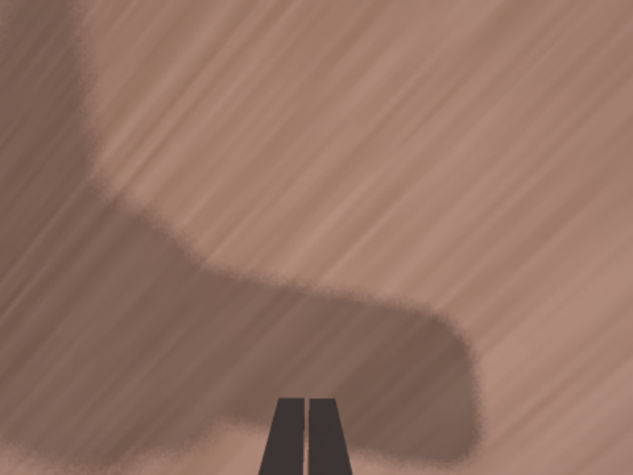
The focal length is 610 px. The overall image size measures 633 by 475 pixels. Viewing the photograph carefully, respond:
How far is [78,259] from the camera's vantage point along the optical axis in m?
0.16

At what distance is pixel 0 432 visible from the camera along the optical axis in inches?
6.54

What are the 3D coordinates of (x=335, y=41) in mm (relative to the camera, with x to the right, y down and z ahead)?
(4, -45, 138)

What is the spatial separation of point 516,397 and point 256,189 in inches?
2.90

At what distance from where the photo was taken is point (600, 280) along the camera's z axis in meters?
0.12

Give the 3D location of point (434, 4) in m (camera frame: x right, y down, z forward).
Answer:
(0.026, -0.051, 0.132)

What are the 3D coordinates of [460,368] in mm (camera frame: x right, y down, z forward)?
(31, 28, 129)

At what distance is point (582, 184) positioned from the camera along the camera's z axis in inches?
4.81

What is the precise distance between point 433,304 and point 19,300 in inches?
4.40

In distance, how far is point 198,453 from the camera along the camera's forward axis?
148 mm

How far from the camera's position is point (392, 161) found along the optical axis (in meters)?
0.13

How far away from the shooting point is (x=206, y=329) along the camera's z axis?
14.7 centimetres

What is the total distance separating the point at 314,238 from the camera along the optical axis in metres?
0.14

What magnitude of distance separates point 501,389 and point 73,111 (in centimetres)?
12.7

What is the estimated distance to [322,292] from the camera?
0.14 m
